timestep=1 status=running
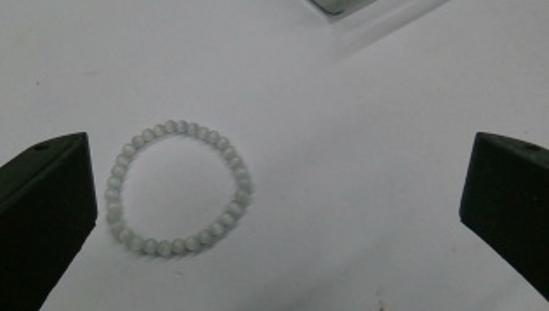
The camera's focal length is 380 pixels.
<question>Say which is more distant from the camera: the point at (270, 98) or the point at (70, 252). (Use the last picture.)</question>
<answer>the point at (270, 98)</answer>
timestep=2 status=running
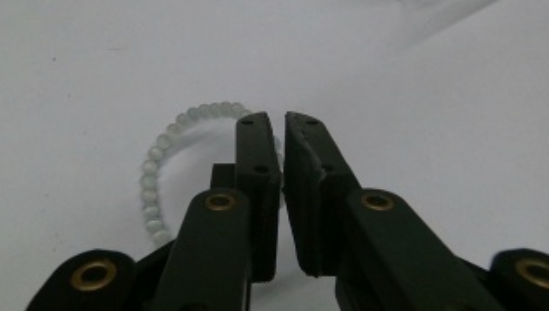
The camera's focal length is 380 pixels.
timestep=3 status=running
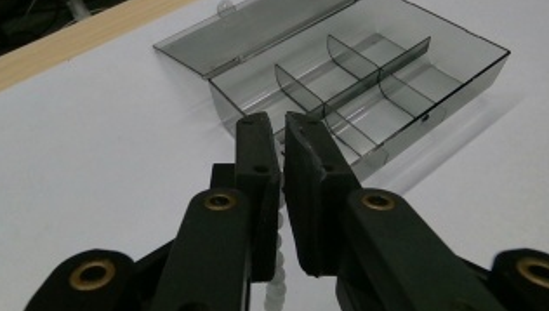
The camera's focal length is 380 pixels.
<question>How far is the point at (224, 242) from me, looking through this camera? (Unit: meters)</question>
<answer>about 0.064 m</answer>
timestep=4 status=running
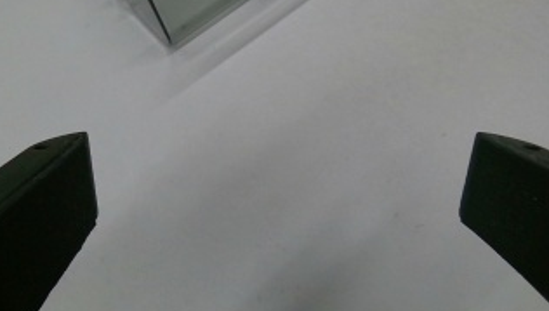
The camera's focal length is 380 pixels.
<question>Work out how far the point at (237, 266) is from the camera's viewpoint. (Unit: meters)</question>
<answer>about 0.154 m</answer>
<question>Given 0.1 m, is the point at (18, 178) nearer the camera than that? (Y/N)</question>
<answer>Y</answer>
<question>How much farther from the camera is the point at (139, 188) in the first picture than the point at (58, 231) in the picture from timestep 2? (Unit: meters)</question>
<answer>0.029 m</answer>
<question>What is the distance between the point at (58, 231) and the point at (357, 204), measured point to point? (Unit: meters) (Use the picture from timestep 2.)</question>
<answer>about 0.118 m</answer>
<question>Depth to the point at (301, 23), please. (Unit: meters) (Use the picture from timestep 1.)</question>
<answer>about 0.216 m</answer>
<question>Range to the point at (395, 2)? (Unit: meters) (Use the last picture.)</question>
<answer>about 0.201 m</answer>
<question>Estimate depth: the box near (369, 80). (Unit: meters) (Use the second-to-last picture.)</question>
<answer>about 0.305 m</answer>
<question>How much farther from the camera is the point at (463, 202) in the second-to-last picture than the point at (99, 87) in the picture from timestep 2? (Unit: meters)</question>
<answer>0.094 m</answer>
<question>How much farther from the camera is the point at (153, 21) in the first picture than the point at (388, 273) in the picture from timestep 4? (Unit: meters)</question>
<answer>0.072 m</answer>
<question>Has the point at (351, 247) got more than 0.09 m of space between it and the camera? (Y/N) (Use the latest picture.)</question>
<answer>Y</answer>
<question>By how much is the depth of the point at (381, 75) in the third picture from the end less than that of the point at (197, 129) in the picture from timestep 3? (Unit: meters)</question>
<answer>0.139 m</answer>
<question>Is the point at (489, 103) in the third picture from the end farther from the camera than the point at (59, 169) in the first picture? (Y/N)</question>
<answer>Y</answer>
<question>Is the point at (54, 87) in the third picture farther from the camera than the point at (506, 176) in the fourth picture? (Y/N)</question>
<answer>Y</answer>
